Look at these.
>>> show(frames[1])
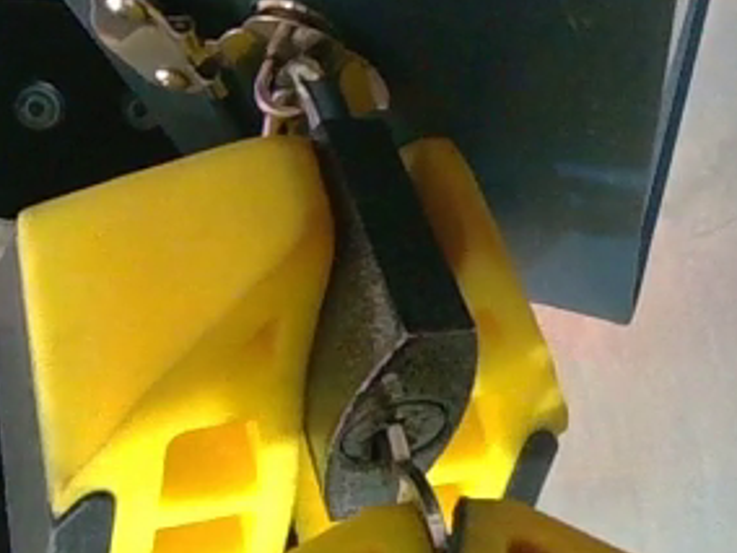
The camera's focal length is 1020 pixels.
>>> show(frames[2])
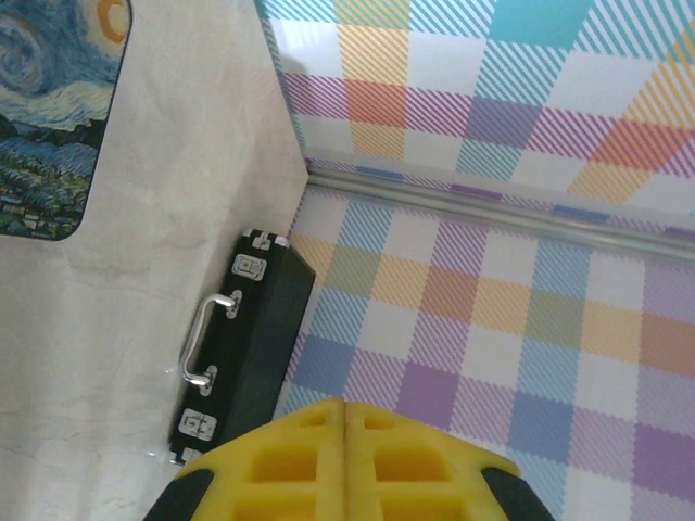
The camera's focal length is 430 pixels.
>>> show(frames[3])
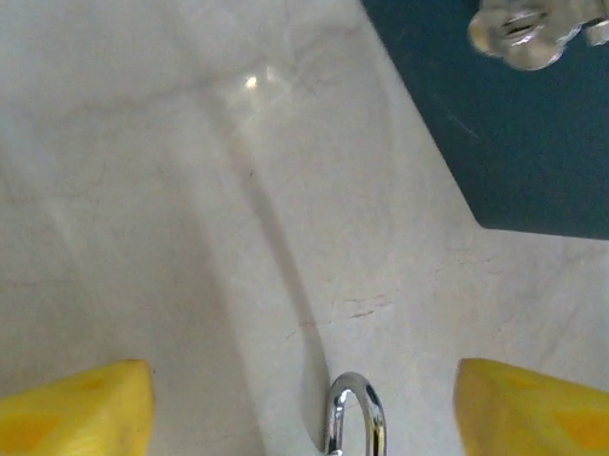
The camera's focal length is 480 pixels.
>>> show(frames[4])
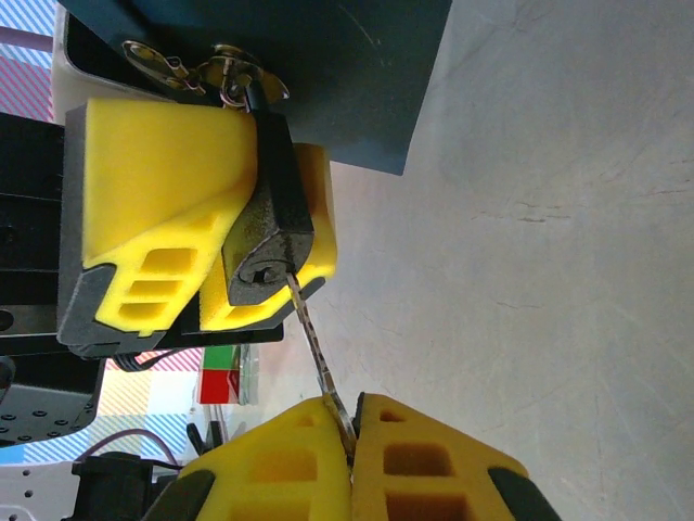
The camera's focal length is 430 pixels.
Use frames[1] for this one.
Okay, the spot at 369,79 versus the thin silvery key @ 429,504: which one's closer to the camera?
Closer: the thin silvery key @ 429,504

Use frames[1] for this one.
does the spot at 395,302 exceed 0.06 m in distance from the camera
Yes.

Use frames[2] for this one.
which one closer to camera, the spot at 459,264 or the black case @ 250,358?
It looks like the black case @ 250,358 is nearer.

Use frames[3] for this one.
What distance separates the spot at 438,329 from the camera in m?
Looks like 0.165 m.

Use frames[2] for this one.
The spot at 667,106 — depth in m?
It's 0.485 m away.

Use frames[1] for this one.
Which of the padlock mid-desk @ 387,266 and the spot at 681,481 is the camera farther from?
Looks like the spot at 681,481.

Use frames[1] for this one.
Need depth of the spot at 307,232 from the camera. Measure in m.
Looks like 0.096 m.

